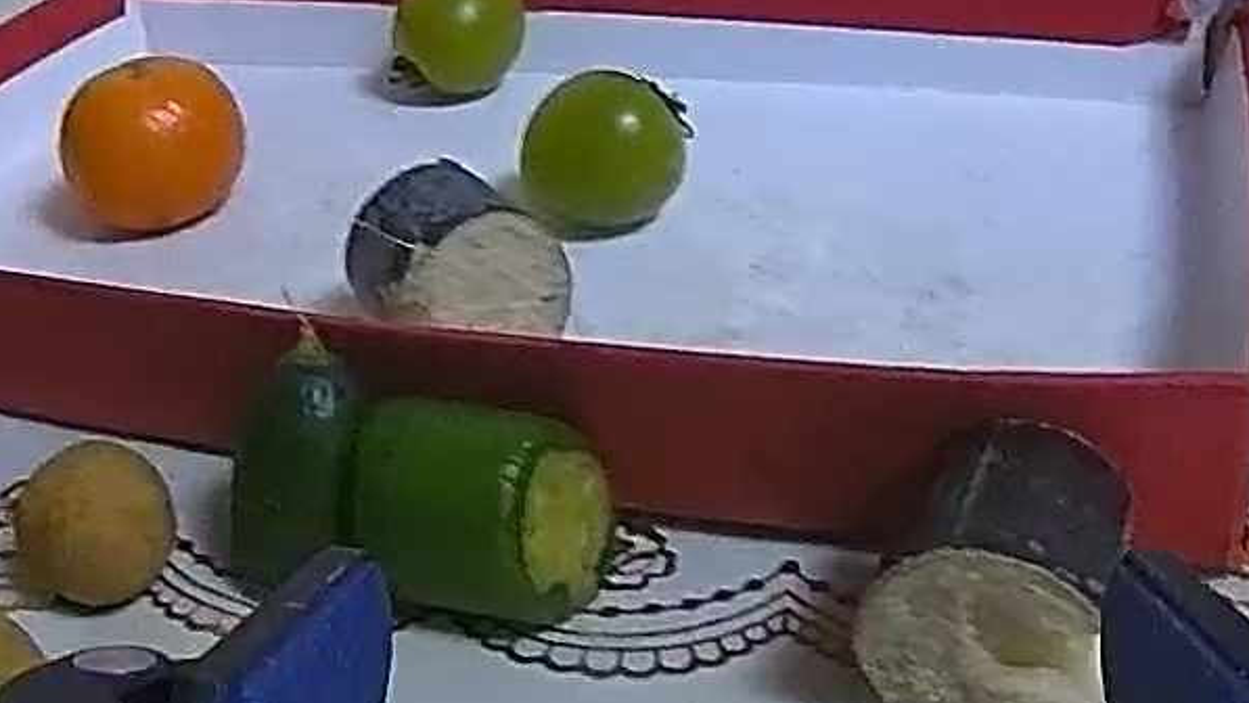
Query: Dragging both straight at the camera, does the green fruit @ (609, 137) reach it after the cut cucumber @ (480, 513)?
Result: yes
Query: To back away from the red tray @ (969, 193), should the gripper move toward the right or left side of the image?
Result: left
Query: Should a centred tool travel away from or towards the left side of the frame to grab the red tray @ (969, 193)?
Result: away from
